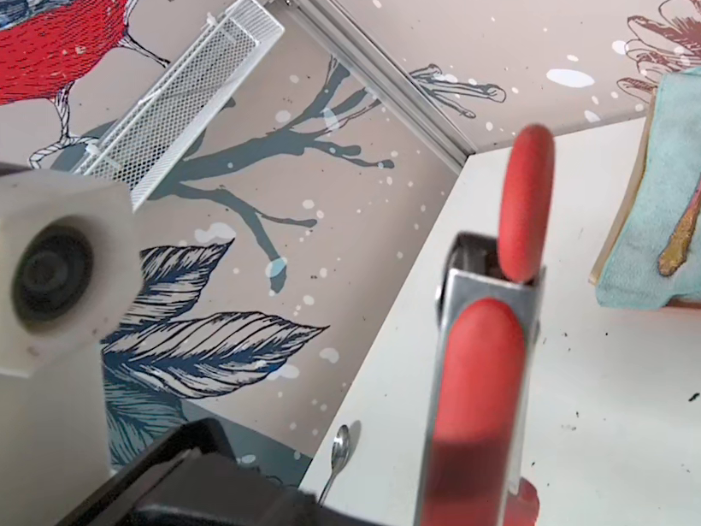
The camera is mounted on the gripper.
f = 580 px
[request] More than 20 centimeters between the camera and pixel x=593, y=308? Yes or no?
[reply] yes
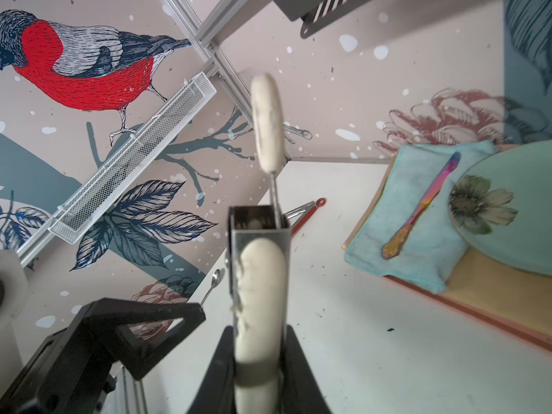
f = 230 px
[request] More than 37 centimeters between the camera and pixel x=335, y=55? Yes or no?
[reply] yes
